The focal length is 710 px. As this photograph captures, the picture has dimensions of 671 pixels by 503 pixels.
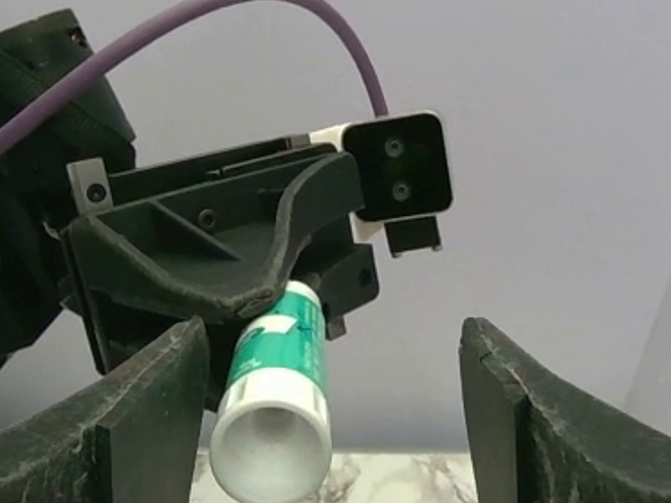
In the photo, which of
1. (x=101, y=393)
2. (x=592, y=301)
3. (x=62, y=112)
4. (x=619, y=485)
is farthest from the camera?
(x=592, y=301)

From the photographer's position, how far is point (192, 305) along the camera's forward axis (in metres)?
0.163

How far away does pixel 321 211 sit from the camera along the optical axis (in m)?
0.238

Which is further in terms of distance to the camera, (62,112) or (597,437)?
(62,112)

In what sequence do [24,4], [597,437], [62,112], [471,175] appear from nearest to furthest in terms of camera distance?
[597,437], [62,112], [24,4], [471,175]

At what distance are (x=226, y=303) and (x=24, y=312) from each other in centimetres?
19.1

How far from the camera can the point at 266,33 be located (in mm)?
618

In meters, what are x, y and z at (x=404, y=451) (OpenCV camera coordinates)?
(0.082, 0.235, 0.831)

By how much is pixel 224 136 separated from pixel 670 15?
0.439 metres

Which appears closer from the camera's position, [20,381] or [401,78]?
[401,78]

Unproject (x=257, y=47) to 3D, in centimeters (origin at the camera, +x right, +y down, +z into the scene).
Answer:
(-6.9, -17.9, 62.2)

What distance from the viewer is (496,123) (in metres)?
0.683

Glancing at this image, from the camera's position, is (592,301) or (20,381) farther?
(592,301)

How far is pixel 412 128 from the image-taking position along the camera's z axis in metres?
0.283

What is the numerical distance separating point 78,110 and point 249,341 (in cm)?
17.2

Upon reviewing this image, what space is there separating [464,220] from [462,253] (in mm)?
37

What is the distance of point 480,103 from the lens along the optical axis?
0.672m

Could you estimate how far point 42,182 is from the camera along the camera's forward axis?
28.1 centimetres

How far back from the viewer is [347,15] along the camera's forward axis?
62.0cm

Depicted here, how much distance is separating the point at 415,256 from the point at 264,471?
62.3 centimetres

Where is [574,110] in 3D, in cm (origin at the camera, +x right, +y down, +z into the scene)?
(23.7, -14.0, 68.9)

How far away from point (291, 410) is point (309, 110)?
561 millimetres

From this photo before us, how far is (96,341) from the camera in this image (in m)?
0.221
